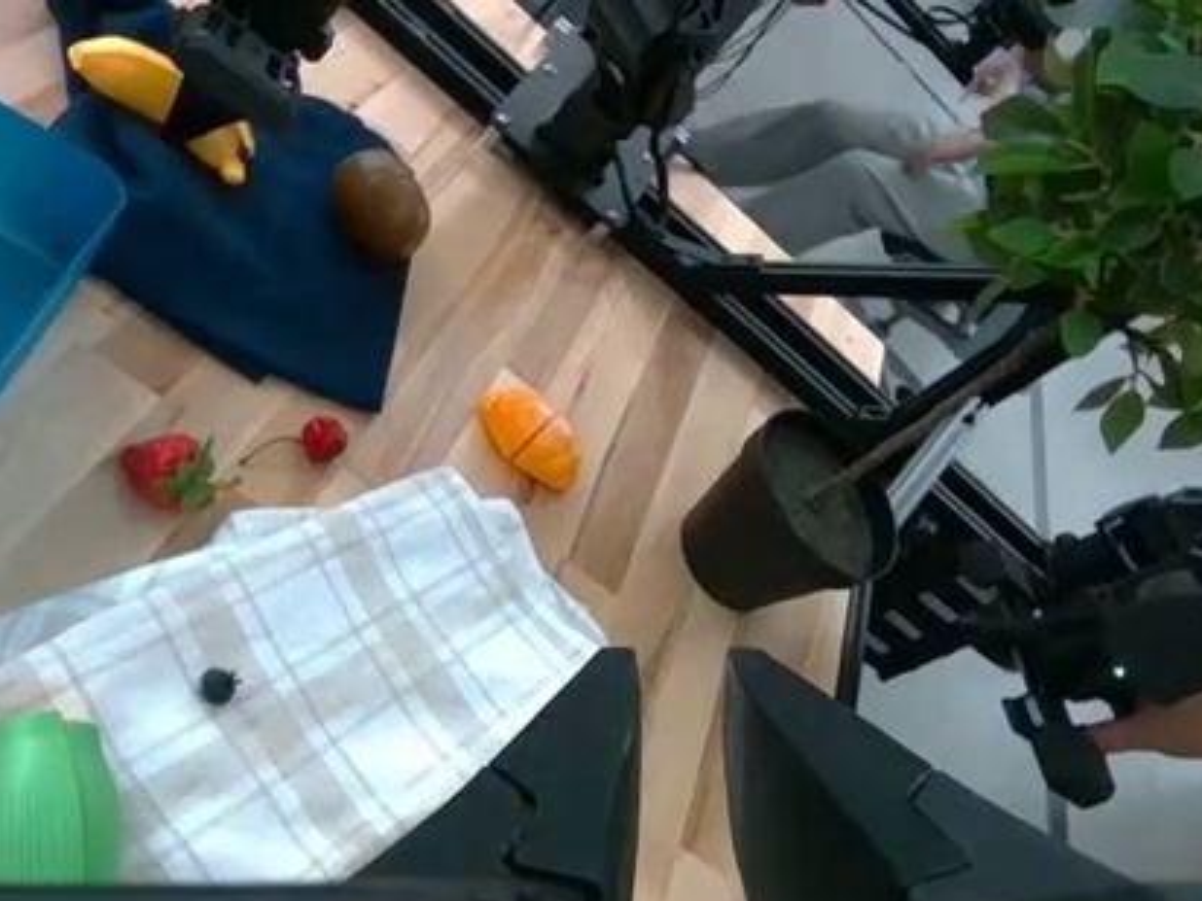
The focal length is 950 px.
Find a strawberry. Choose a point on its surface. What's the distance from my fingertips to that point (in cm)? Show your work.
Where the fingertips would meet: at (697, 698), depth ≈ 11.0 cm
Strawberry: at (167, 465), depth ≈ 41.3 cm
Ahead = object depth − fingertip depth = 41.3 − 11.0 = 30.3 cm
Right of the fingertips ≈ -20.4 cm
Down from the fingertips ≈ -4.9 cm
Straight-line distance = √(ahead² + right² + down²) = √(30.3² + (-20.4)² + (-4.9)²) = 36.9 cm
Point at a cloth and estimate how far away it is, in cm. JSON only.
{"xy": [401, 631], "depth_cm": 45.6}
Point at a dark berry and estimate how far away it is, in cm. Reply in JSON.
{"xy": [217, 686], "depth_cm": 37.8}
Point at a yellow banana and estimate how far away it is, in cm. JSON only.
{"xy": [126, 71], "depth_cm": 45.3}
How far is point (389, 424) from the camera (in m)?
0.53
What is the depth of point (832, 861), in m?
0.07
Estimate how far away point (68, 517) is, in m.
0.40
